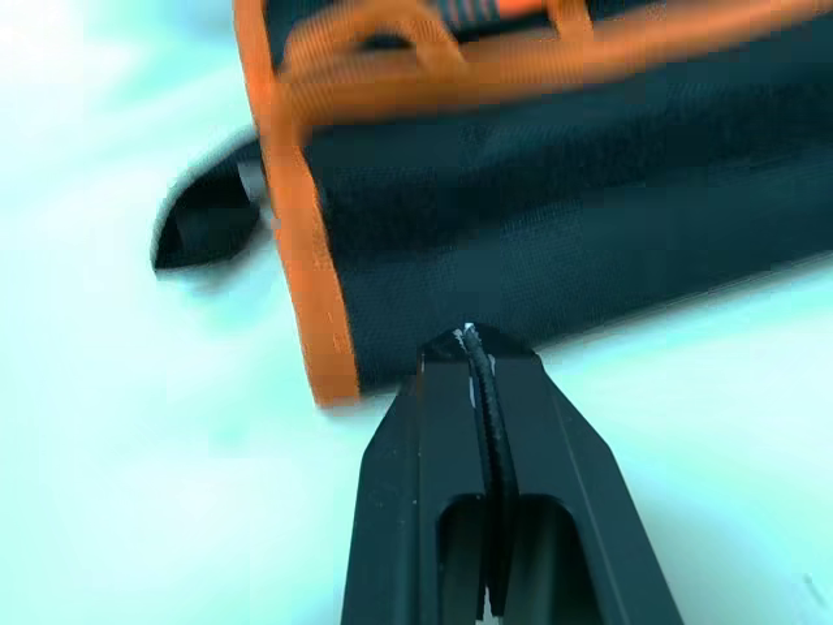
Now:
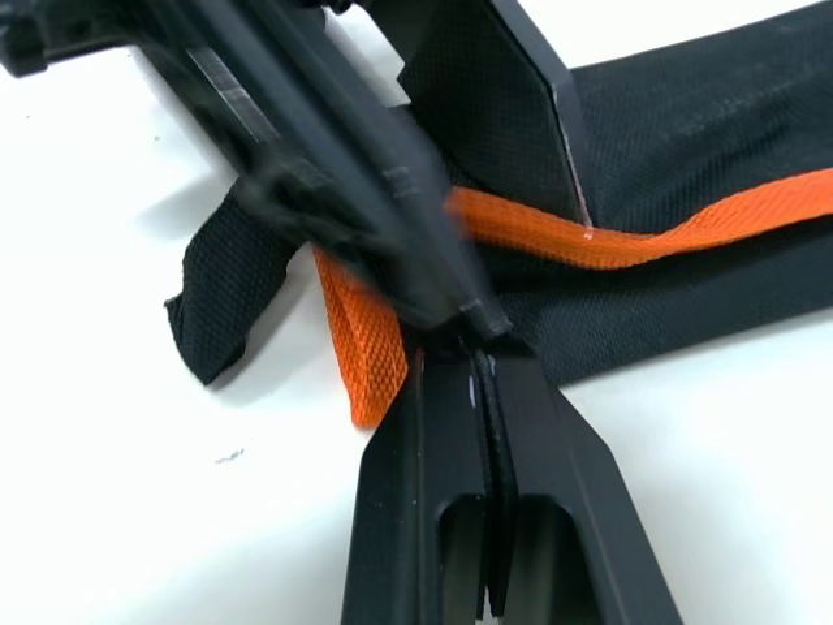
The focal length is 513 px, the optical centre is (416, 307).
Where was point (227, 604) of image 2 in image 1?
[229, 600]
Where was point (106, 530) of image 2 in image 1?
[126, 532]
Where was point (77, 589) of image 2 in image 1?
[100, 584]
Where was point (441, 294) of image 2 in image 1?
moved
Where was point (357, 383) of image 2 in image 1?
moved
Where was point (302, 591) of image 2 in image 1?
[297, 589]
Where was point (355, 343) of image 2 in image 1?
moved
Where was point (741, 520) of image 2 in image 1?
[732, 523]
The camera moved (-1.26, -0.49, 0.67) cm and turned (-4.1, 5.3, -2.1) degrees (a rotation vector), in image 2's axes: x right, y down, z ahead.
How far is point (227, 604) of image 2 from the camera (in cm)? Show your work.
Match in image 1: (229, 600)
Lens distortion: small
Corrected for the turn = (229, 600) rotated by (4.1, -5.3, 2.1) degrees = (171, 556)
Shift in x = 171 - 227 = -56 px
Pixels from centre = 171 - 416 = -245 px
Depth = (focal length * move right - pixels from centre * move ahead) / shift = (513 * (-1.26) - (-245) * 0.67) / (-56) = (-646.38 - (-164.15)) / (-56) = -482.23 / (-56) = 8.6 cm
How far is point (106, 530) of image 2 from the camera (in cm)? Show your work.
Match in image 1: (126, 532)
Lens distortion: small
Corrected for the turn = (126, 532) rotated by (4.1, -5.3, 2.1) degrees = (61, 489)
Shift in x = 61 - 106 = -45 px
Pixels from centre = 61 - 416 = -355 px
Depth = (focal length * move right - pixels from centre * move ahead) / shift = (513 * (-1.26) - (-355) * 0.67) / (-45) = (-646.38 - (-237.85)) / (-45) = -408.53 / (-45) = 9.1 cm
